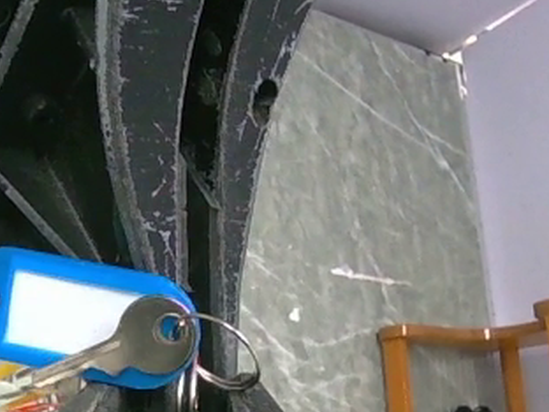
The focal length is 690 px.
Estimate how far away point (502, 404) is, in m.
0.728
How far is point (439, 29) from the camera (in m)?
0.816
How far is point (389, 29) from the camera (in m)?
0.811
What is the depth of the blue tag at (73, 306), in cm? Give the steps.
Physical size ≈ 2.0 cm
Edges: (65, 356), (81, 260)
Size in the image = √((81 - 65)² + (356 - 260)²) = 97 px
Distance = focal length × physical size / size in the image = 690 × 2.0 / 97 = 14.2 cm
